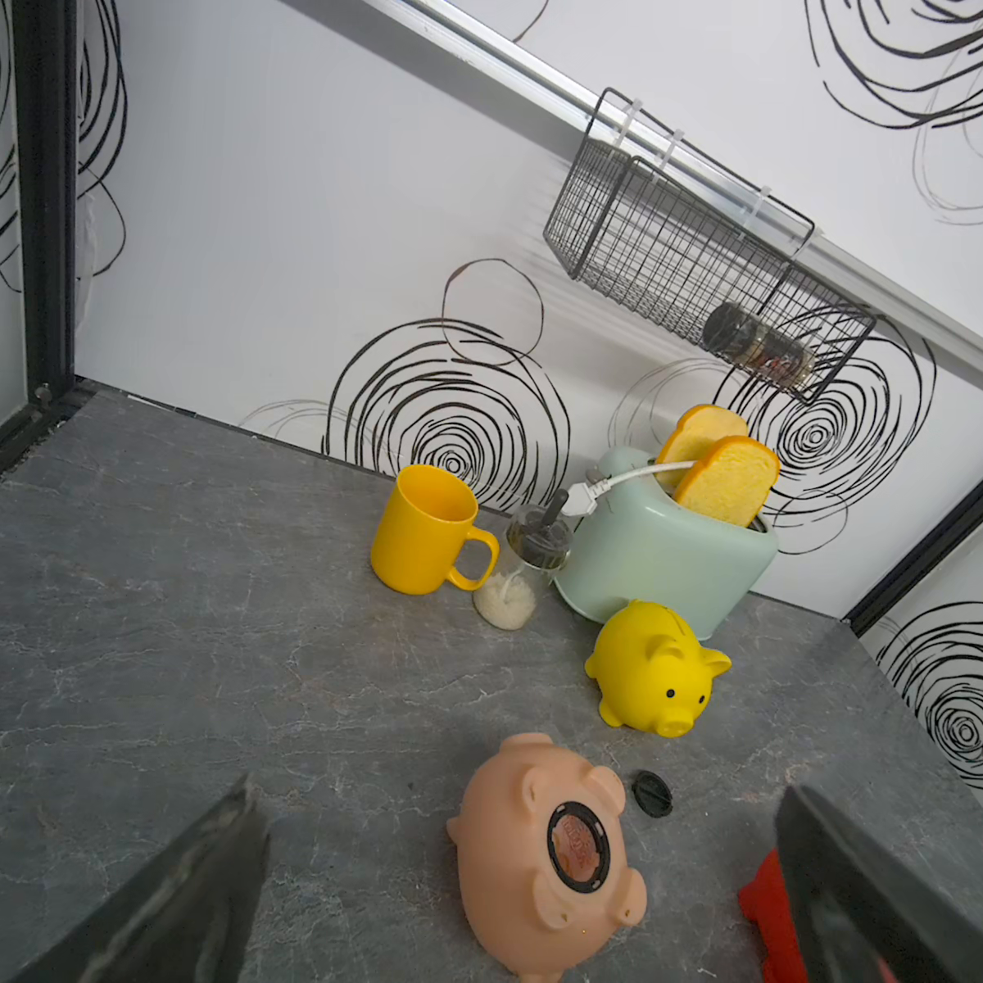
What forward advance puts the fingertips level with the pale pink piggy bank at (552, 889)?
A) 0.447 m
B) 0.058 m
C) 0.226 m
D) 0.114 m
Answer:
D
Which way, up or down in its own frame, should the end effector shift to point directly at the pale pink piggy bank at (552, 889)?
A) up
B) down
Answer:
B
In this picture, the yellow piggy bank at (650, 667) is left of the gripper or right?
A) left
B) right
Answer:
B
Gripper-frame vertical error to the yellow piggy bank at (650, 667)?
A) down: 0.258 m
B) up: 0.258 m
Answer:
A
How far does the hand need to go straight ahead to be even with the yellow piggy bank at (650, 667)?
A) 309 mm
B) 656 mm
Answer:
A
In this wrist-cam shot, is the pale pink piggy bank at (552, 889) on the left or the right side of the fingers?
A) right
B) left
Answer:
A
